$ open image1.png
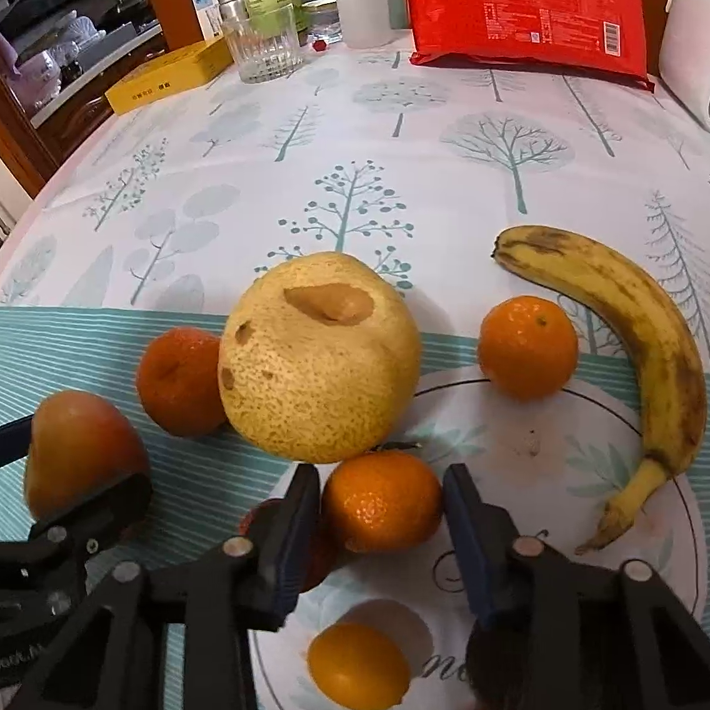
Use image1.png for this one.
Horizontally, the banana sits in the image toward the right.
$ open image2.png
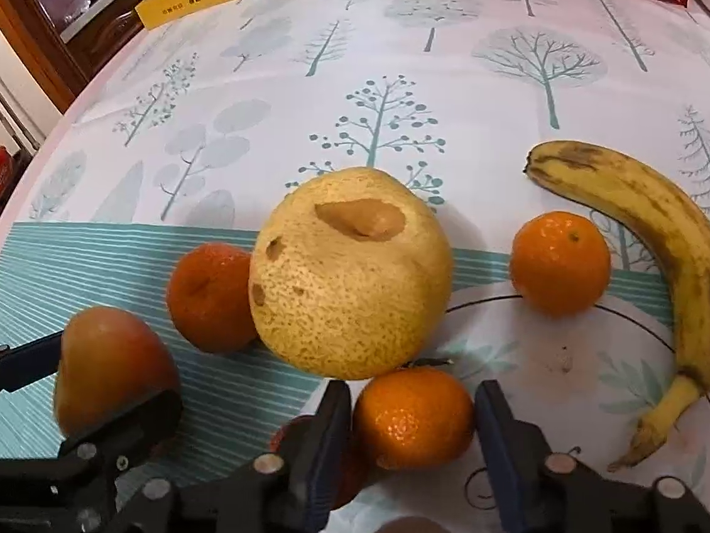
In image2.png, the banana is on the right.
